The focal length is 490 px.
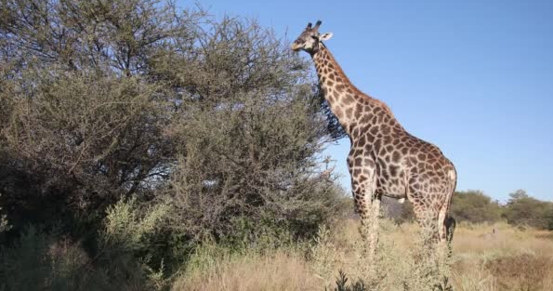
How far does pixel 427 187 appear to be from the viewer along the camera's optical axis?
6.69 metres

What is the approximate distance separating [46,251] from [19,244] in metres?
1.49

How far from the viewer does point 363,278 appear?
4.33 meters

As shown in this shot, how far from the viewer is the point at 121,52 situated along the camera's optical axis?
8.51m

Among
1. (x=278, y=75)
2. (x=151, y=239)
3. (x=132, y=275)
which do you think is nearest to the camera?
(x=132, y=275)

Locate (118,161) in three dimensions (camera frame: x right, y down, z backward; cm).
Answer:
(-232, 23, -720)

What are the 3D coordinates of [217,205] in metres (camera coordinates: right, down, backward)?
(-0.86, 0.88, -7.12)

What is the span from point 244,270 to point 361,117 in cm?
315

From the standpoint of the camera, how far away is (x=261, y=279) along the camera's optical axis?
232 inches

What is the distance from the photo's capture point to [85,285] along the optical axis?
522 cm

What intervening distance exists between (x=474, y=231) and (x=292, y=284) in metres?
21.1

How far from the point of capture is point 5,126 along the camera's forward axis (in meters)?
6.68

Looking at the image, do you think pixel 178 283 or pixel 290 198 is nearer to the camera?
pixel 178 283

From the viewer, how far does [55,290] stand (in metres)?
4.39

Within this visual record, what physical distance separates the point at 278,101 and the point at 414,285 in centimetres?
512

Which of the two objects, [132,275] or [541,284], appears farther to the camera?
[541,284]

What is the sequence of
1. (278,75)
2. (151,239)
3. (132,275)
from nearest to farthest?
(132,275)
(151,239)
(278,75)

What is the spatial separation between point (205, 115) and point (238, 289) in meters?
2.88

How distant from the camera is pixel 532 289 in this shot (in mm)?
6969

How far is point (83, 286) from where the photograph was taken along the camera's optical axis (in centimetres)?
517

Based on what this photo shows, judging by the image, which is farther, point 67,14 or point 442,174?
point 67,14

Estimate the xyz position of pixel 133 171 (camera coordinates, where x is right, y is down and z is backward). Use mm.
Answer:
(-2292, 417, -7850)

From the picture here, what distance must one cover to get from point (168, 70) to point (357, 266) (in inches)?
202
